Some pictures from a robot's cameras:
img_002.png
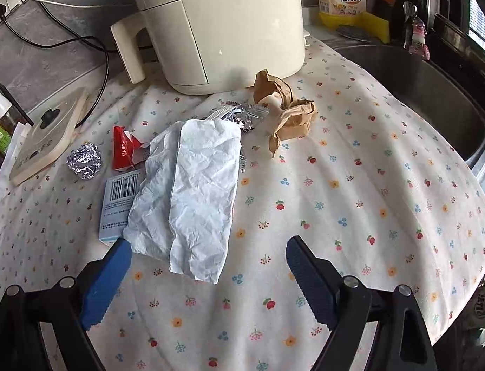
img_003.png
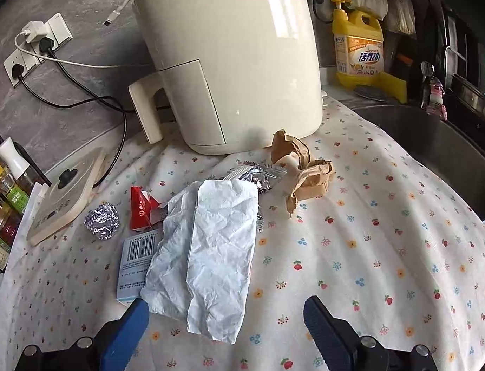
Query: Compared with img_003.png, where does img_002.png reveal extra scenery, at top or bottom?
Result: Bottom
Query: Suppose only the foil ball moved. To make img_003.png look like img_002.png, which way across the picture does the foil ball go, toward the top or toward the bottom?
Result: Toward the top
